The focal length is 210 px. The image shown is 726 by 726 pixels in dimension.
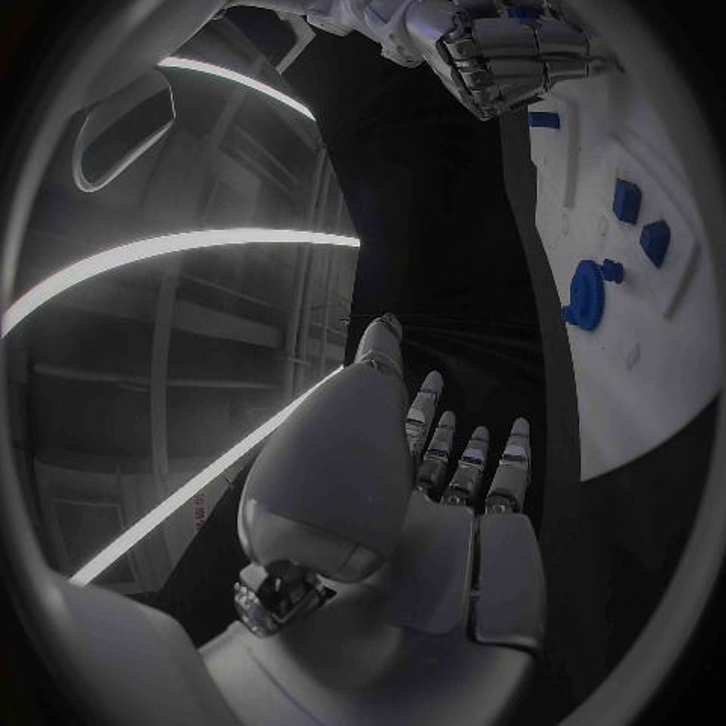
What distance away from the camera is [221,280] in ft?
5.893

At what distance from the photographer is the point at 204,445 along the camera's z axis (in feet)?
6.240

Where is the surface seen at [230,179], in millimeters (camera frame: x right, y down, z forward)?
(-1543, -1684, 1697)

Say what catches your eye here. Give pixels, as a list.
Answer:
- board (673, 365)

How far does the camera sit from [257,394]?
2.188m

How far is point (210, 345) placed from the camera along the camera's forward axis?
1763 mm

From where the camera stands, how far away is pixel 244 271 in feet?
6.432

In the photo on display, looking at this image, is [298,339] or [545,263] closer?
[545,263]

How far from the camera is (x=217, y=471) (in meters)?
1.175

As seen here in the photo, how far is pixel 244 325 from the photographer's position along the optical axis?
1.871 metres

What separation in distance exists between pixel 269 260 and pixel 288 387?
1203 millimetres

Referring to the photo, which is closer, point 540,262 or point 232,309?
point 540,262

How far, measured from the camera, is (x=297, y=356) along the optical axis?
211.5 cm

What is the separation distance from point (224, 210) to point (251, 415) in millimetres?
1905

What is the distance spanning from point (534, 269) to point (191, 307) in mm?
2247

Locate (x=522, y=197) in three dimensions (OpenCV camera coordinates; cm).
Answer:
(32.8, -28.1, 30.7)

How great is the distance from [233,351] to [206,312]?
1.545ft

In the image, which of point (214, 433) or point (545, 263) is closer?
point (545, 263)
